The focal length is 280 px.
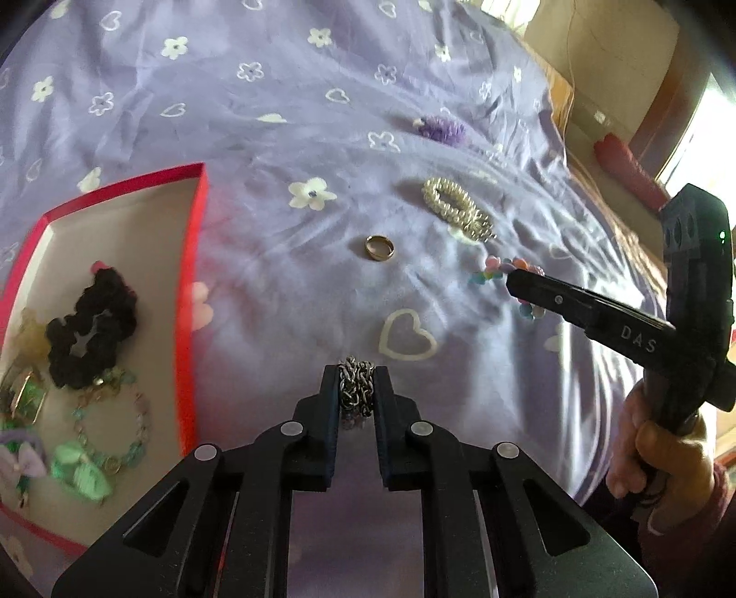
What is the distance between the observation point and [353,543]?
0.094m

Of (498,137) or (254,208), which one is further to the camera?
(498,137)

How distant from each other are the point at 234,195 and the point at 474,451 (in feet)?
0.817

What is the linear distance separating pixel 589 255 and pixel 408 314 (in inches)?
13.61

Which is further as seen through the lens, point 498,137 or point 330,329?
point 498,137

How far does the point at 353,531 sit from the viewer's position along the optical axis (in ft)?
0.321

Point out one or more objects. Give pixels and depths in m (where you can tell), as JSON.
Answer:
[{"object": "gold ring", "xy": [379, 247]}, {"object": "bunched silver chain", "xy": [355, 386]}, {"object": "red-rimmed box", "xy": [192, 238], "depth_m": 0.162}, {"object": "green bead bracelet", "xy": [115, 433]}, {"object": "black scrunchie", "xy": [90, 326]}, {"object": "gold charm", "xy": [455, 207], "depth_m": 0.270}]

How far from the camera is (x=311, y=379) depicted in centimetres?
15.0

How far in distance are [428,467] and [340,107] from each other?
434 millimetres

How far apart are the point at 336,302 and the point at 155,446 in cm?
14.1

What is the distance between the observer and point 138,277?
160 millimetres

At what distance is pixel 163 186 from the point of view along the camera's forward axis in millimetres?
201

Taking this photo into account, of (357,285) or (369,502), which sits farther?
(357,285)

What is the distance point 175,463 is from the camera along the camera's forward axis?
0.344 feet

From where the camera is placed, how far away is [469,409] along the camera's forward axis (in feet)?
0.468

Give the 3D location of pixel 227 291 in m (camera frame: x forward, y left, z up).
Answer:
(0.171, 0.083, 0.007)

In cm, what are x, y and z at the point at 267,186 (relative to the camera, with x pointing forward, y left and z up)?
(23.3, 7.8, 10.5)

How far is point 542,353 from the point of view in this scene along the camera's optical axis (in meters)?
0.180
